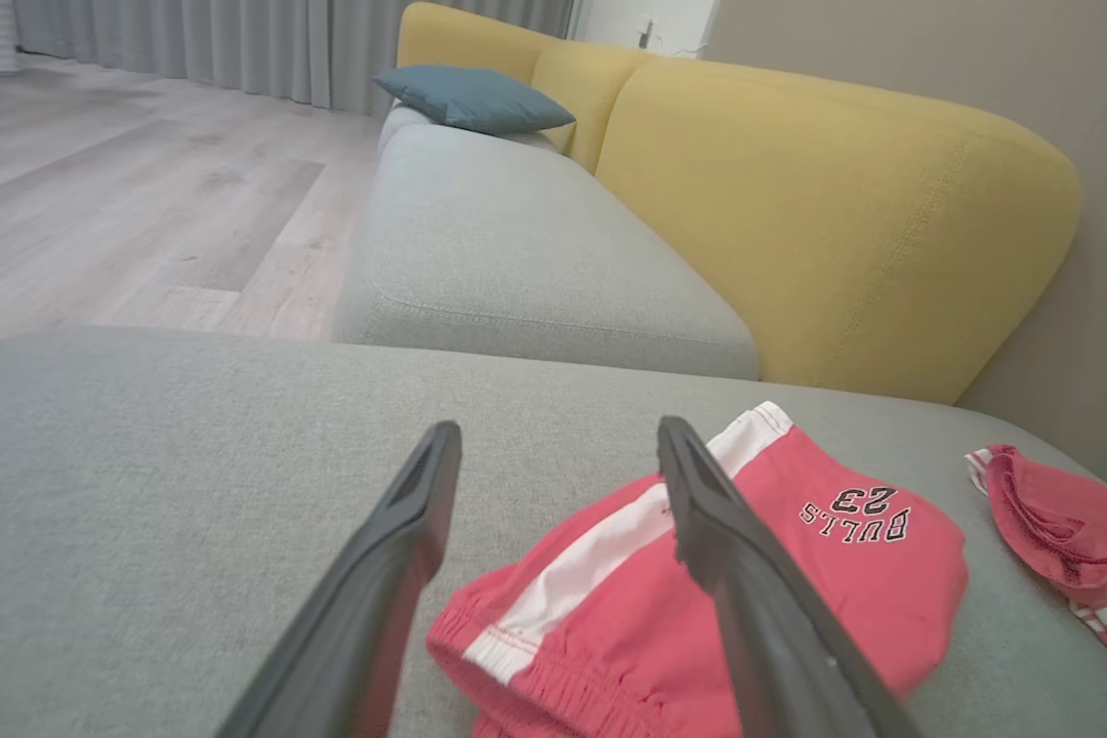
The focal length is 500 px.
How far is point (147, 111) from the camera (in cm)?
212.7
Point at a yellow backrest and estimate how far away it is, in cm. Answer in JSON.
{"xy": [864, 206], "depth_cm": 62.4}
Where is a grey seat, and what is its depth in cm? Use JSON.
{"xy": [149, 469], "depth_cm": 24.9}
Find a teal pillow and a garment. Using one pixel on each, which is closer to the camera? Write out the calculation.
Teal pillow: at (477, 100), depth ≈ 147.5 cm
Garment: at (577, 637), depth ≈ 17.4 cm
Compare the depths: 17.4 < 147.5
Closer to the camera: garment
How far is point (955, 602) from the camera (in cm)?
22.5
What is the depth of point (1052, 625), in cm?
29.9
